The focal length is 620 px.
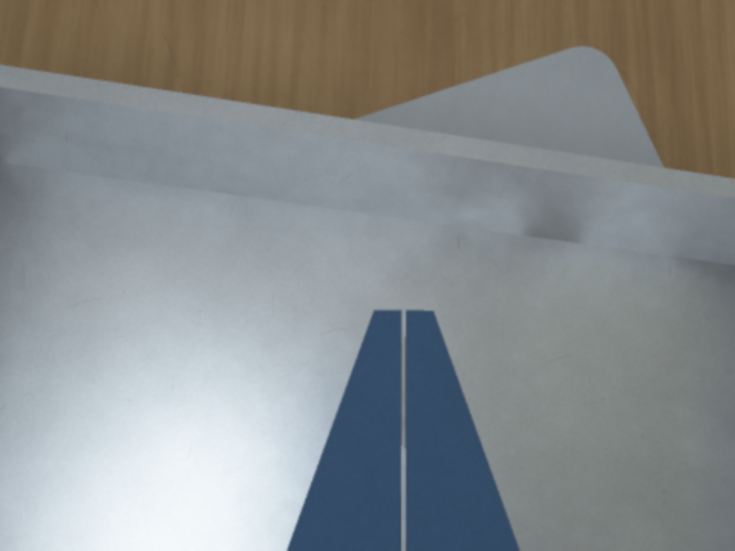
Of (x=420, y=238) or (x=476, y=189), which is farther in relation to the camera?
(x=420, y=238)

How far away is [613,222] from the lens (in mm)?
195

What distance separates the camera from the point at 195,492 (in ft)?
0.659

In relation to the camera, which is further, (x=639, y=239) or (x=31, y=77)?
(x=639, y=239)

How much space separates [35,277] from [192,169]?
0.064 metres

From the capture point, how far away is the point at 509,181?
17.2 cm

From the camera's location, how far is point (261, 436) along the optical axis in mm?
205

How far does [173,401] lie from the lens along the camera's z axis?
20.6 centimetres

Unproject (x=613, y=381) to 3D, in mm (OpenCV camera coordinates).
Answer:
(87, 38, 214)

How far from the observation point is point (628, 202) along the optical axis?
0.176 metres

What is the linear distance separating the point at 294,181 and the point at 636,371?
13.6cm

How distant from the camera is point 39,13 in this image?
232 millimetres

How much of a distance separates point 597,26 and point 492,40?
0.045 metres

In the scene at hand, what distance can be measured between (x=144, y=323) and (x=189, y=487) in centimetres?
5.4

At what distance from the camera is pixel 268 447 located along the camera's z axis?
20.4 cm

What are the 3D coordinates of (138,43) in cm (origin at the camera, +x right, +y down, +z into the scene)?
(-8.3, -8.4, 23.2)
